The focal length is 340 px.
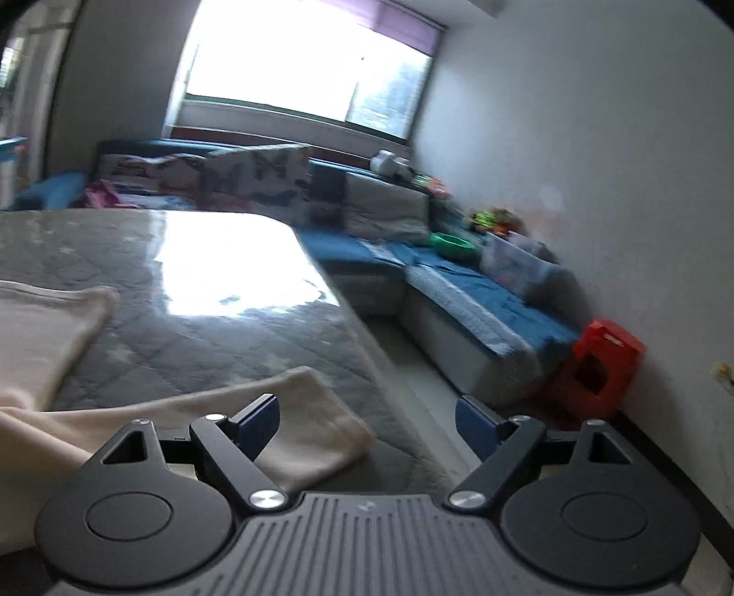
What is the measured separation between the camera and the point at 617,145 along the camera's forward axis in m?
1.322

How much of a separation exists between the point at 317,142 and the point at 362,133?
1.376 feet

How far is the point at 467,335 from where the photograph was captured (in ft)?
4.627

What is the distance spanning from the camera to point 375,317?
185.3 centimetres

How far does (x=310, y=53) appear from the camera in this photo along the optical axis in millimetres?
2171

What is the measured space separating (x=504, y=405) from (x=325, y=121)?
254.6 cm

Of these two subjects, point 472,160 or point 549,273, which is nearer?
point 549,273

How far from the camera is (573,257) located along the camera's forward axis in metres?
1.663

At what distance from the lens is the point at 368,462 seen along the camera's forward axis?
0.692 feet

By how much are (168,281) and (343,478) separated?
282mm

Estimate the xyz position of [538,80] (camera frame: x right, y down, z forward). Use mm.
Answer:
(1164, -1602, 1679)

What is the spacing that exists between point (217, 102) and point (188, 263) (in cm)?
252.1

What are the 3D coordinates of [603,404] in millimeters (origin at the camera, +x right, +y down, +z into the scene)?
(1068, 395, 1235)

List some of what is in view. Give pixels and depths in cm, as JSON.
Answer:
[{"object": "blue sofa", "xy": [464, 294], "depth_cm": 152.4}, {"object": "red stool", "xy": [601, 362], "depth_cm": 127.2}]

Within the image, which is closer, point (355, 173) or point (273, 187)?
point (273, 187)

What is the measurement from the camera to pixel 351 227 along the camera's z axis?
199.5 cm

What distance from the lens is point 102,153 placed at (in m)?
1.292

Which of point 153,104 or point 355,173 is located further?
point 355,173
